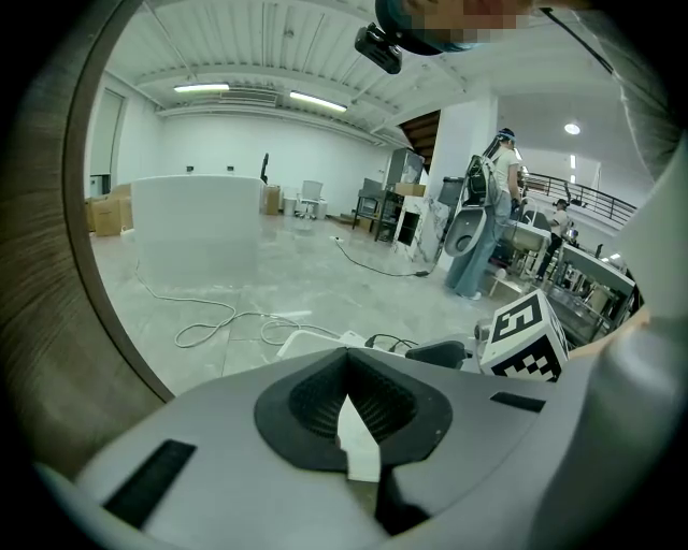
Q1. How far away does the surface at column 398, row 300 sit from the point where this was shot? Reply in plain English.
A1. The surface at column 398, row 300 is at a depth of 42.1 inches.

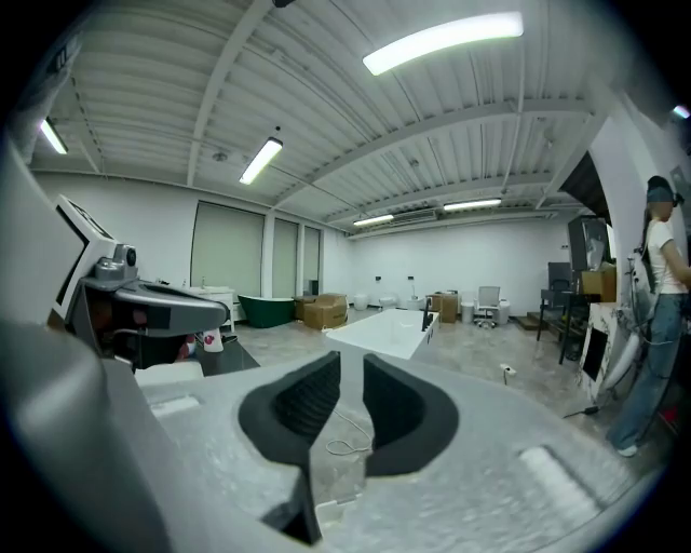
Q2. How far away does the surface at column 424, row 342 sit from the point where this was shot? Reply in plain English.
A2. The surface at column 424, row 342 is at a depth of 50.4 inches.

